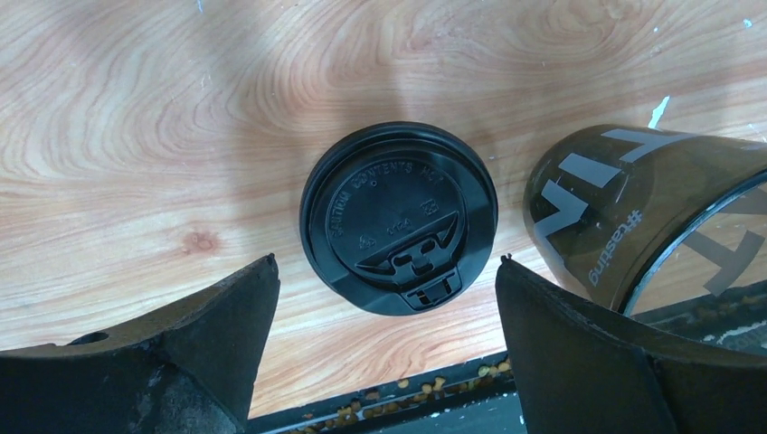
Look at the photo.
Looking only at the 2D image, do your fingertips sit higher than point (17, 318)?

yep

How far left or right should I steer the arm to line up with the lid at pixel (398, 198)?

right by 0.004 m

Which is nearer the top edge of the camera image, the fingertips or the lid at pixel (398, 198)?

the lid at pixel (398, 198)

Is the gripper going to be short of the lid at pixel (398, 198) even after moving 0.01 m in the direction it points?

yep

